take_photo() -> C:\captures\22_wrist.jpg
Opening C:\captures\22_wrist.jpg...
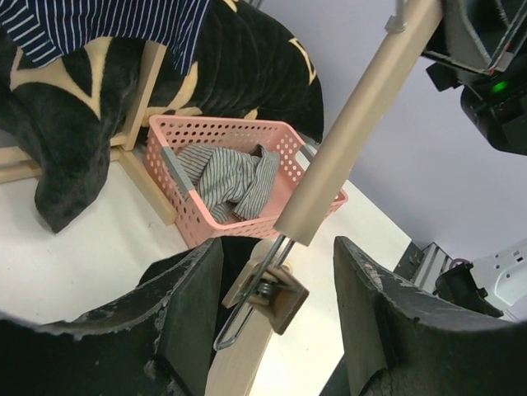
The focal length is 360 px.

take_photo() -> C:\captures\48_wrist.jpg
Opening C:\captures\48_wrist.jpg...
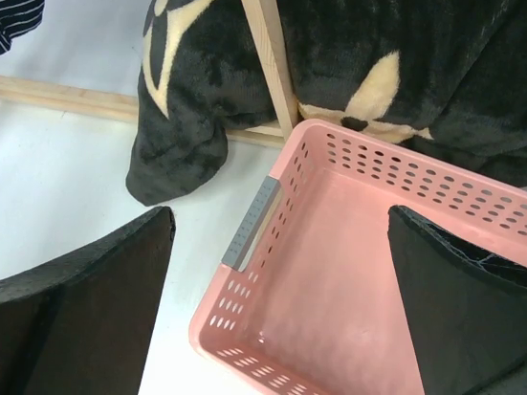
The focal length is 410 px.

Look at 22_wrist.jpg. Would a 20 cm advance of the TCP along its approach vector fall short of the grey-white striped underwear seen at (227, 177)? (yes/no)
yes
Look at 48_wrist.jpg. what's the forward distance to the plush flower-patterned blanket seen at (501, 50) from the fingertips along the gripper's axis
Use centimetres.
14.7 cm
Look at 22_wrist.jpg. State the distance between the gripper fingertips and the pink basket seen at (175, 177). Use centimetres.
33.5 cm
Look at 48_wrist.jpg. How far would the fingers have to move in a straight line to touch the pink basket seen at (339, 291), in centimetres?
25.3 cm
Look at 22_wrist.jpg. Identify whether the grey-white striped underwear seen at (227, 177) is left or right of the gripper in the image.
left
